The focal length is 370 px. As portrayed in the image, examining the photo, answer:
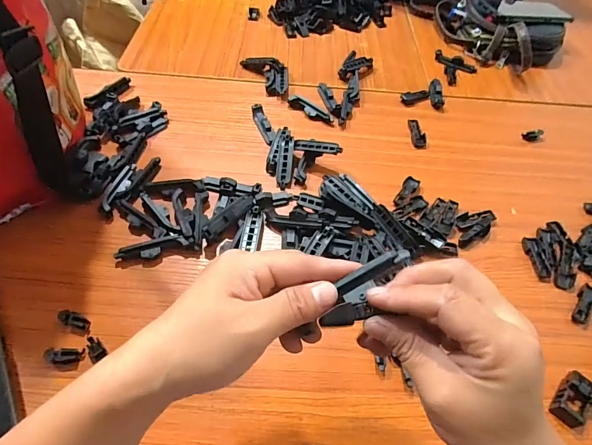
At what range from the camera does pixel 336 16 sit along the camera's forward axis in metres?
0.709

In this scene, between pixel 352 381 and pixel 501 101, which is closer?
pixel 352 381

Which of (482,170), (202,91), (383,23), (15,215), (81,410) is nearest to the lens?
(81,410)

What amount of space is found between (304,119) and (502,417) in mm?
447

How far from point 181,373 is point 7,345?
0.855 feet

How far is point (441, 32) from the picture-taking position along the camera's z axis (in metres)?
0.715

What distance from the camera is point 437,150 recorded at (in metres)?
0.514

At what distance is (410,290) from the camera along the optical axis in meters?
0.183

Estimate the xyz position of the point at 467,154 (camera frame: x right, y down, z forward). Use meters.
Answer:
(0.240, -0.096, 0.514)

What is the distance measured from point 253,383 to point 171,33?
0.611 meters

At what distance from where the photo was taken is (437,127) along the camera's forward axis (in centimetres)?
54.4

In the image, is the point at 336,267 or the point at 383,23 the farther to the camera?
the point at 383,23

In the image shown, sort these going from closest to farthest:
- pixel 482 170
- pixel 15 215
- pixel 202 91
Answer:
pixel 15 215
pixel 482 170
pixel 202 91

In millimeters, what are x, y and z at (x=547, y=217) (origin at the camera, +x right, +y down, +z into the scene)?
(312, -6, 456)

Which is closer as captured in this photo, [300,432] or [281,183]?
[300,432]

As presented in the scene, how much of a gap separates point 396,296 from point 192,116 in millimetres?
442

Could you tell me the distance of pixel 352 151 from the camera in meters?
0.495

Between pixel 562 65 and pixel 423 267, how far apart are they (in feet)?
2.271

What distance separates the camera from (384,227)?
0.410m

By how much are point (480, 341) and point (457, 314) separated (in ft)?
0.047

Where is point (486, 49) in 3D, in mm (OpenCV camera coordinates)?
(334, -303, 645)

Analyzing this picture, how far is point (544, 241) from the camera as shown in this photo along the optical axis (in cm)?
42.5

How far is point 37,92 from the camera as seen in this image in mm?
298
